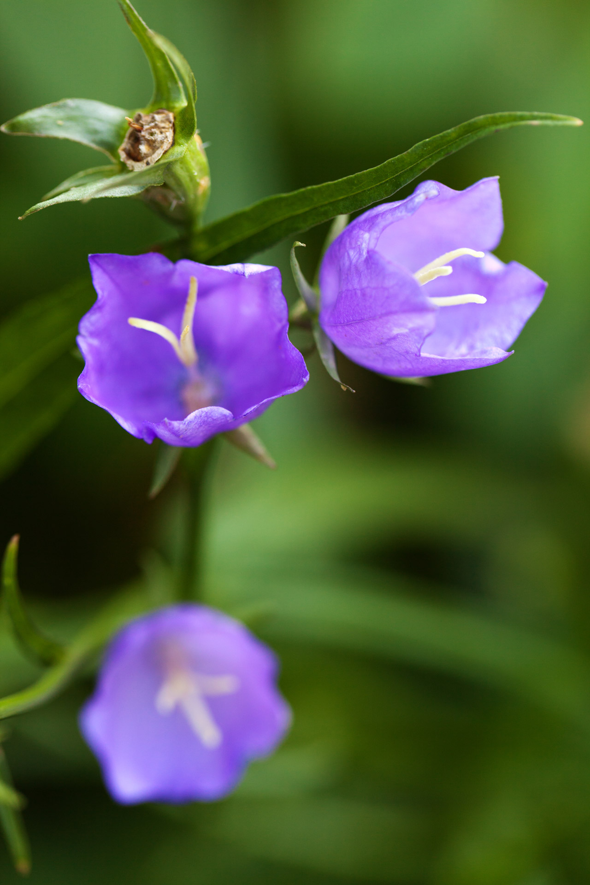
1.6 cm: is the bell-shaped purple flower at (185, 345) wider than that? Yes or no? Yes.
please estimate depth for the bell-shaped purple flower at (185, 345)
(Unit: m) 0.182 m.
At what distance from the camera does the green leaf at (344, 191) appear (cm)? 16.7 cm.
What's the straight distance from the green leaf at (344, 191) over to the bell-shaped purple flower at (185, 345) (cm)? 3.3 cm.
